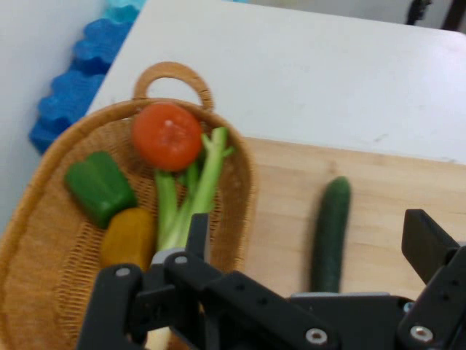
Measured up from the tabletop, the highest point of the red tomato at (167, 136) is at 5 inches.
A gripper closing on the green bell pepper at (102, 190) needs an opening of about 2 inches.
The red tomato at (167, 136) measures 3 inches across.
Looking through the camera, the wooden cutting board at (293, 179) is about 24 inches away.
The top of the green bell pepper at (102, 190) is 4 inches above the tabletop.
